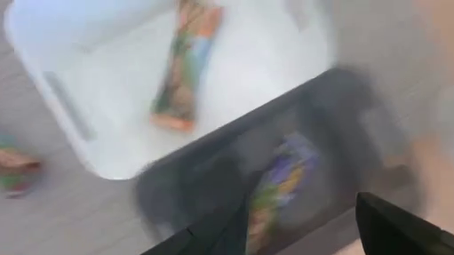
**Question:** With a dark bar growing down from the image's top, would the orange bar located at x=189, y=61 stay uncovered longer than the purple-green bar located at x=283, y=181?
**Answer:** No.

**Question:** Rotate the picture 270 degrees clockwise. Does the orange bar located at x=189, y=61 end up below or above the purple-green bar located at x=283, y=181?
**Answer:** Below.

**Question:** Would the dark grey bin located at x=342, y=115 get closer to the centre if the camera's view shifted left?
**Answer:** No.

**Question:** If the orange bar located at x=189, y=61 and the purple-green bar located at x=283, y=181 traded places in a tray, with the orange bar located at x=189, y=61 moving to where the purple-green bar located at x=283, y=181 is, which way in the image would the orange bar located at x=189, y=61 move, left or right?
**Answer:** Right.

